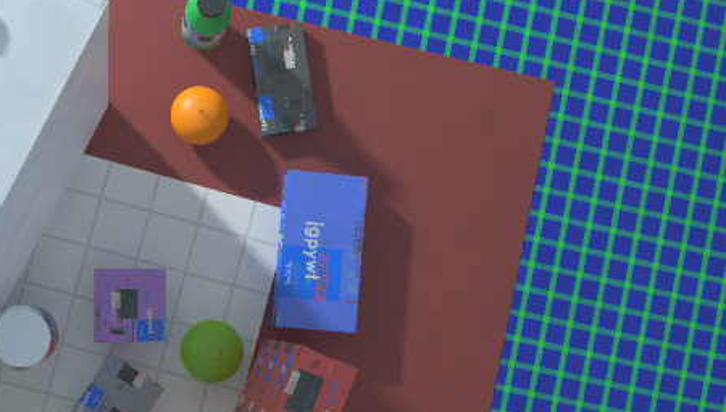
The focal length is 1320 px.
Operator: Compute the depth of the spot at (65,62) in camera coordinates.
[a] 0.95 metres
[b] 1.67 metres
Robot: [a] 0.95 metres
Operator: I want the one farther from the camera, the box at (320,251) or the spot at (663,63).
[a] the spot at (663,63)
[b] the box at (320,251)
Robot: [a] the spot at (663,63)
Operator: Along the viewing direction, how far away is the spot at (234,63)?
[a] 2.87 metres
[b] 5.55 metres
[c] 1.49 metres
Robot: [c] 1.49 metres
